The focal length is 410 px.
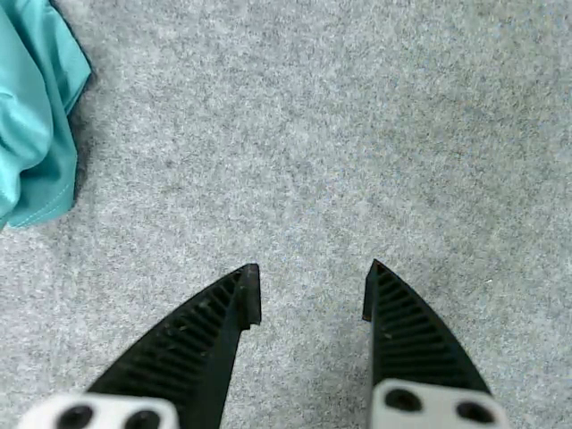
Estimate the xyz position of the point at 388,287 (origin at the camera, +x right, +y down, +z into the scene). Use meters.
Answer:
(0.032, 0.022, 0.115)

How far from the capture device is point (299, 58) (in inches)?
8.66

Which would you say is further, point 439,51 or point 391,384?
point 439,51

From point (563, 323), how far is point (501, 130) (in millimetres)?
138

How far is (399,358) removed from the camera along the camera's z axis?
0.09 metres

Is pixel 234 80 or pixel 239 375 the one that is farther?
pixel 239 375

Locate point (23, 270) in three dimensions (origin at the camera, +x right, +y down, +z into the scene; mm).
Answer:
(-149, 36, 241)

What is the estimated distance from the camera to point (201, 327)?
0.335 feet

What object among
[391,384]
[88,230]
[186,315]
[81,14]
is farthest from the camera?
[88,230]

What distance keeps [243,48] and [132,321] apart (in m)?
0.17

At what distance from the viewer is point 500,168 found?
0.24 meters

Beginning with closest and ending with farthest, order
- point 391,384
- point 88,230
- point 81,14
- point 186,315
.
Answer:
point 391,384 < point 186,315 < point 81,14 < point 88,230

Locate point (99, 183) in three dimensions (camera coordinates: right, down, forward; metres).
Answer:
(-0.100, -0.015, 0.230)

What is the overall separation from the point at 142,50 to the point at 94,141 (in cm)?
5.6

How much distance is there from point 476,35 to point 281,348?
8.51 inches

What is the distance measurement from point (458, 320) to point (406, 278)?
4.7cm

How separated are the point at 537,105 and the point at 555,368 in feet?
0.58

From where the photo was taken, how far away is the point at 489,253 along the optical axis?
0.25m

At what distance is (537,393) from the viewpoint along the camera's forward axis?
28.0 centimetres

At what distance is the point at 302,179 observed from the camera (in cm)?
23.6

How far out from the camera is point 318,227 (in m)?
0.24

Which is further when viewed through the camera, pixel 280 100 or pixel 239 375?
pixel 239 375

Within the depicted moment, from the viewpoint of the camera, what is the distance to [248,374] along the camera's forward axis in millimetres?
266
